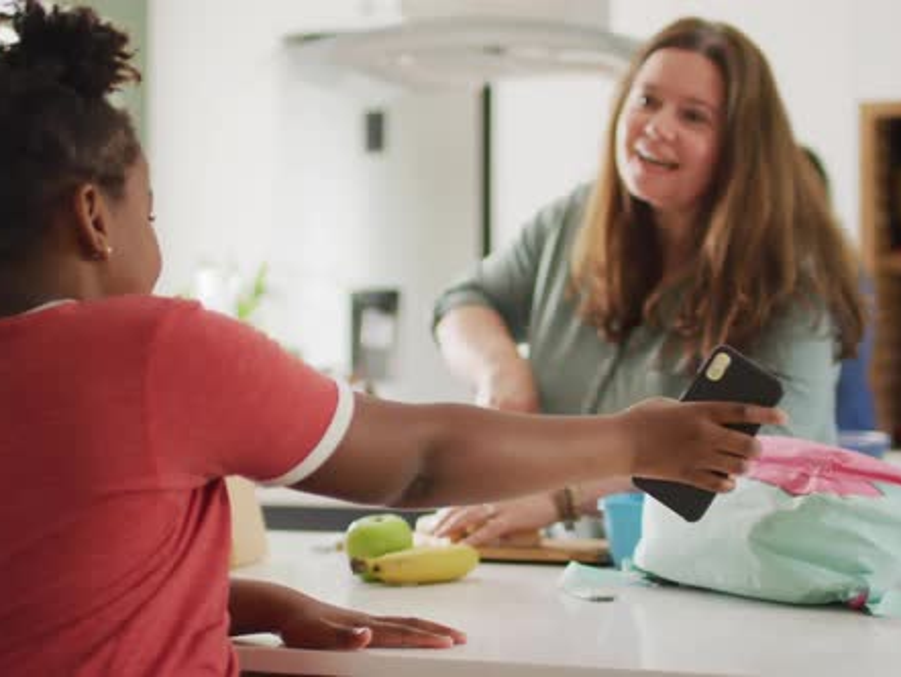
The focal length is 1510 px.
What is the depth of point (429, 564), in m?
1.521
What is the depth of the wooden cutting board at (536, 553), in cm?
169.7
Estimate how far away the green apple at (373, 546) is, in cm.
154.1
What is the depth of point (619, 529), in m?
1.611
